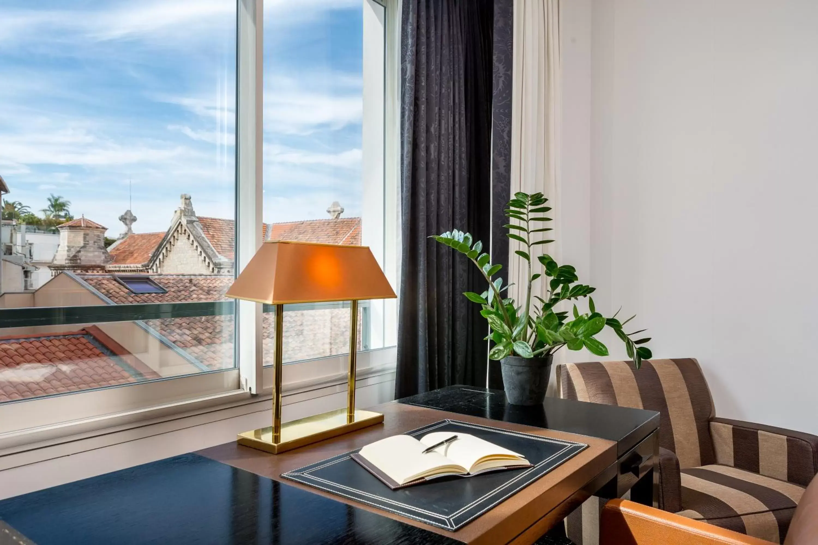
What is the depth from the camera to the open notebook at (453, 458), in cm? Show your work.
Edges: (352, 454), (531, 465)
Actual size parallel to the image plane: about 34.1 cm
Size in the image = sqrt((531 - 352)^2 + (465 - 454)^2) = 179 px
Focal length: about 570 px
Distance = focal length * actual size / size in the image = 570 * 34.1 / 179 = 108.6 cm
